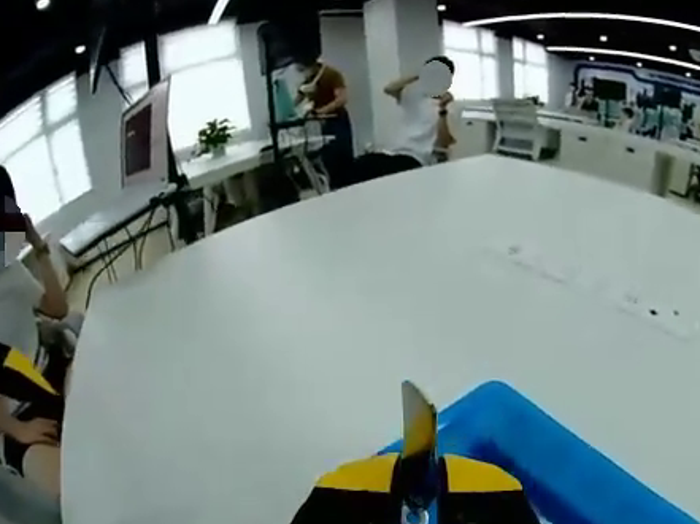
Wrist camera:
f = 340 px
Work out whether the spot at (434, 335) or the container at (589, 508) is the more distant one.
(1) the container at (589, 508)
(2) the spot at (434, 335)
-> 2
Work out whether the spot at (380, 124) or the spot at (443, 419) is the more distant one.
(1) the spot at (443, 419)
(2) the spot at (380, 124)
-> 2
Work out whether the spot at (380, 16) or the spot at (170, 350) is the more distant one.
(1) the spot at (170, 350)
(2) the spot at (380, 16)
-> 2
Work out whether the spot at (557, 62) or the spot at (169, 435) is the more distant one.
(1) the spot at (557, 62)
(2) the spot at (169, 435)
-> 1
